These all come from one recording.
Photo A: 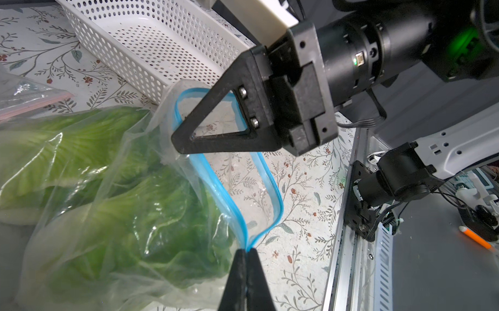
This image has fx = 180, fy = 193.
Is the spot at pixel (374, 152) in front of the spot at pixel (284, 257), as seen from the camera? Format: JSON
{"estimate": false}
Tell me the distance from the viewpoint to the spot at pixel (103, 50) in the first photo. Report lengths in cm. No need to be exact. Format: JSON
{"estimate_cm": 29}
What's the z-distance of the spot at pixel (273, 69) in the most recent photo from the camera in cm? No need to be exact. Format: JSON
{"estimate_cm": 11}
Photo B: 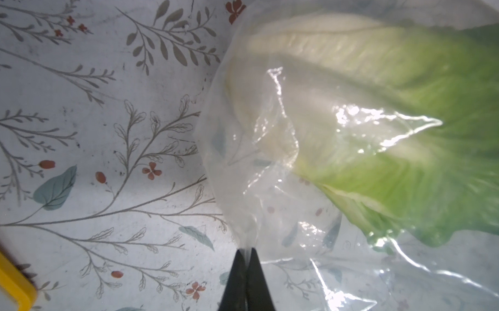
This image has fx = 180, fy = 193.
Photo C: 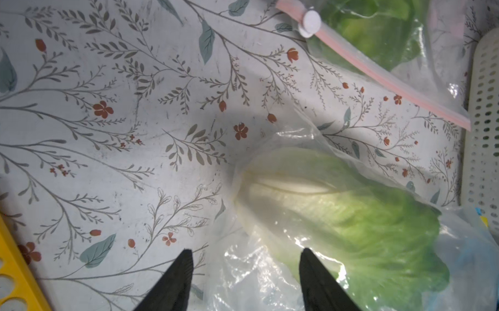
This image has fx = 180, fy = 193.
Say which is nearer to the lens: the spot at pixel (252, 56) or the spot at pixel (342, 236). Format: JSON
{"estimate": "spot at pixel (342, 236)"}
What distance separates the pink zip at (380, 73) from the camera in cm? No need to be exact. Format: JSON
{"estimate_cm": 18}
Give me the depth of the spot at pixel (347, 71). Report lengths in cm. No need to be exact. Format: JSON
{"estimate_cm": 24}
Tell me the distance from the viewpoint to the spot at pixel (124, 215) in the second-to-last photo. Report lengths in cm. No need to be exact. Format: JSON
{"estimate_cm": 13}
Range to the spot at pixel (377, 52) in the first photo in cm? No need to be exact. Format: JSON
{"estimate_cm": 12}
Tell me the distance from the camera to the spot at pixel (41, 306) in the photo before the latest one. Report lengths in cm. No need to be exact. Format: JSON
{"estimate_cm": 13}
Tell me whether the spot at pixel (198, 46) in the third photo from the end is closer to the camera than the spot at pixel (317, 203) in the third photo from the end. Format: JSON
{"estimate": false}
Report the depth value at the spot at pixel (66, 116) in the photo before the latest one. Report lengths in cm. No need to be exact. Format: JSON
{"estimate_cm": 12}
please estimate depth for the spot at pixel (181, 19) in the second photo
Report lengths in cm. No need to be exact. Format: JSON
{"estimate_cm": 12}
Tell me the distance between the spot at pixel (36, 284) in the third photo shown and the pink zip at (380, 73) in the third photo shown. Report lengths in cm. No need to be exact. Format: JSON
{"estimate_cm": 34}
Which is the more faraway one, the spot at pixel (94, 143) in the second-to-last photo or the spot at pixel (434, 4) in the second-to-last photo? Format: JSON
{"estimate": "spot at pixel (434, 4) in the second-to-last photo"}
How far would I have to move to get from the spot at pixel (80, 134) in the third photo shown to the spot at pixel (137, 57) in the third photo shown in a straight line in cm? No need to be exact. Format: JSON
{"estimate_cm": 8}
